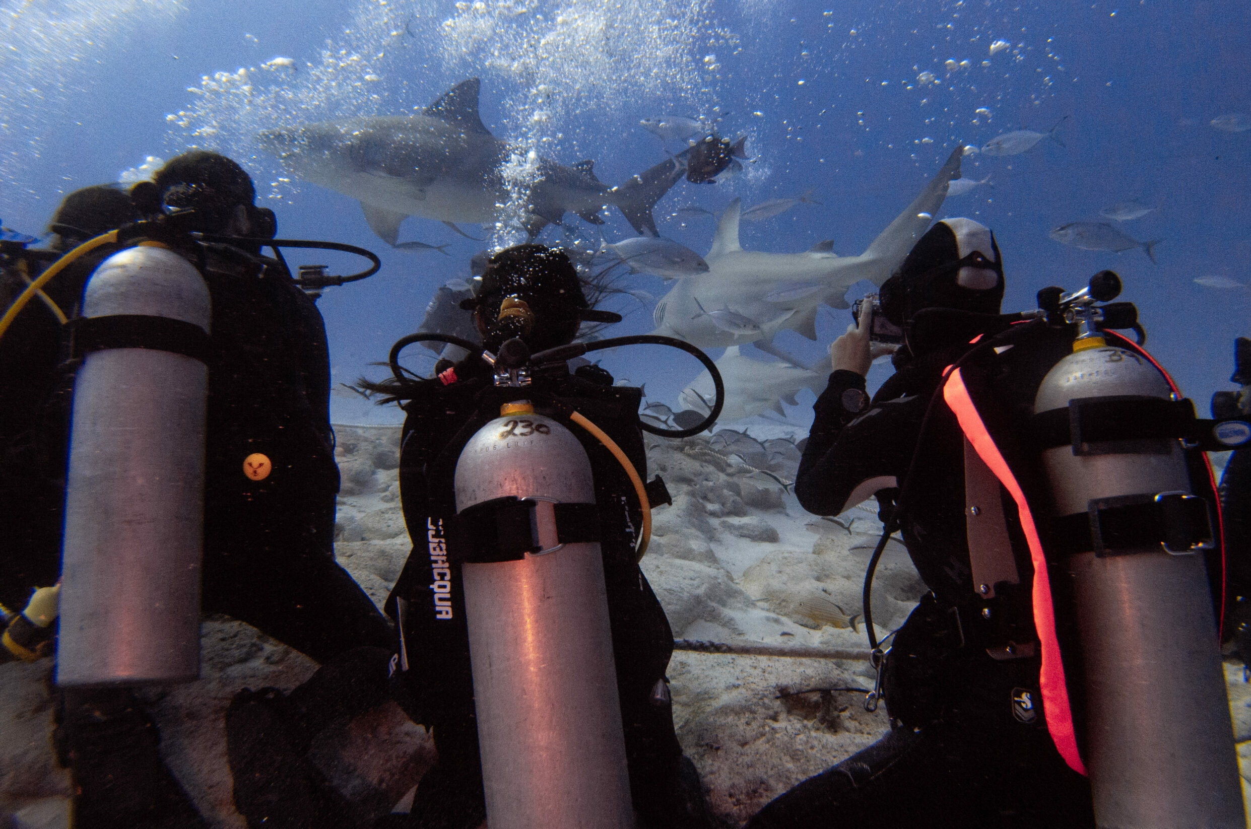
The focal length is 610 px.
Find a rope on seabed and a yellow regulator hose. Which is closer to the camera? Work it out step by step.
Rope on seabed: at (766, 649), depth ≈ 133.1 cm
Yellow regulator hose: at (632, 479), depth ≈ 85.3 cm
Depths: 85.3 < 133.1
Closer: yellow regulator hose
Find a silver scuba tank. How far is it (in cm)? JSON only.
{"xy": [135, 477], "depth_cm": 81.8}
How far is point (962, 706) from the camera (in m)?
0.77
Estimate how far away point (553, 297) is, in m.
0.96
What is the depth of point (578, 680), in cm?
70.4
